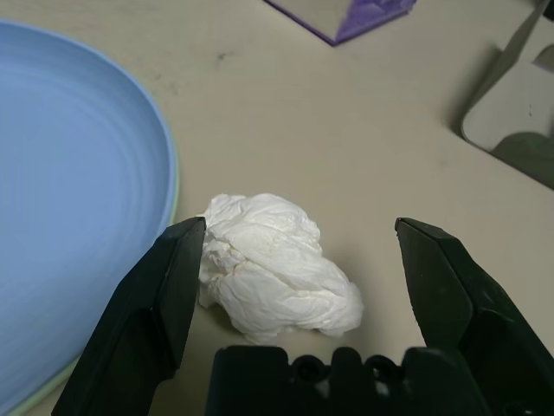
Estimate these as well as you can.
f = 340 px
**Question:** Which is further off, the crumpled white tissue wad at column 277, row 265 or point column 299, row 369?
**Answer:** The crumpled white tissue wad at column 277, row 265

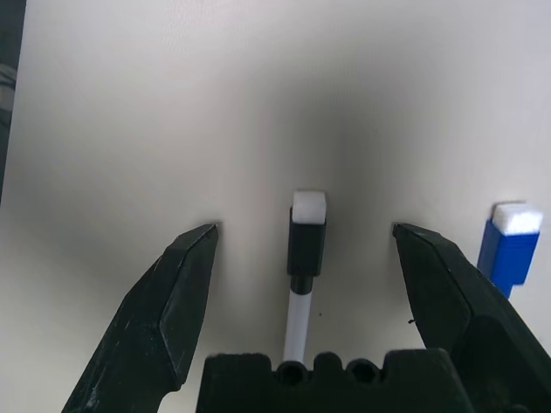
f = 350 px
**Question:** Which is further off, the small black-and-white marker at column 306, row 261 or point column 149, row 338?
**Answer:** The small black-and-white marker at column 306, row 261

